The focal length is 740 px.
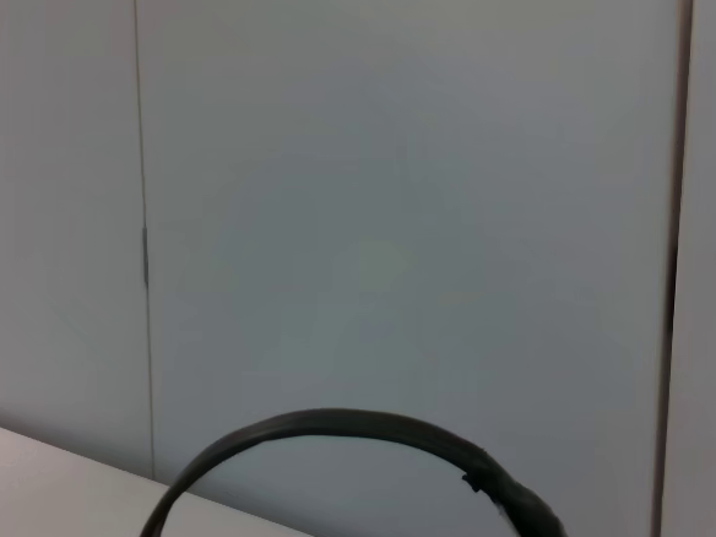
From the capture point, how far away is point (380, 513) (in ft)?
1.631

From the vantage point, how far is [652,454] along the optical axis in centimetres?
38.7

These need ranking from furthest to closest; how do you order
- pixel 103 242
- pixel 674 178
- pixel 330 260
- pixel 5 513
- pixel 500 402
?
pixel 103 242 → pixel 5 513 → pixel 330 260 → pixel 500 402 → pixel 674 178

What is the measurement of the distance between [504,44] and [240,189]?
21.5 cm

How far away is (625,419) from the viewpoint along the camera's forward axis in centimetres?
39.2

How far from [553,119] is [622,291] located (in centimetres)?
9.6

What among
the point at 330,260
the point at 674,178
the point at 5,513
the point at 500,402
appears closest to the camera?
the point at 674,178

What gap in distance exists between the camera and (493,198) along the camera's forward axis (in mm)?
417

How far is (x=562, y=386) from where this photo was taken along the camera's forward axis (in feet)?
1.344

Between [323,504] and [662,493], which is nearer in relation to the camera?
[662,493]

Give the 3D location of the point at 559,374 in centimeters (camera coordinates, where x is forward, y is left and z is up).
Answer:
(41.0, -11.1, -5.9)

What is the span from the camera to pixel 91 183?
0.620 m

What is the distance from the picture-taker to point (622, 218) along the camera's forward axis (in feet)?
1.240

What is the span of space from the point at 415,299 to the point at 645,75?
0.181 meters

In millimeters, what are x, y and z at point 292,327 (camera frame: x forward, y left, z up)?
(519, 46, -42)

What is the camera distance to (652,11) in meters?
0.355

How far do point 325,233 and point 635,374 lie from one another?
0.691ft

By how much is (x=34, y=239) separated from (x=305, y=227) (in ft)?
1.013

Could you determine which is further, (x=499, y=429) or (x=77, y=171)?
(x=77, y=171)

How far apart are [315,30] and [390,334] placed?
0.650 feet

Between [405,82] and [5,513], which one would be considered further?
[5,513]

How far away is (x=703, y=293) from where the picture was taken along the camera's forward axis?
360 mm

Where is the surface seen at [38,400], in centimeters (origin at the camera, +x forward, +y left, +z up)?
(70.6, 29.9, -12.4)
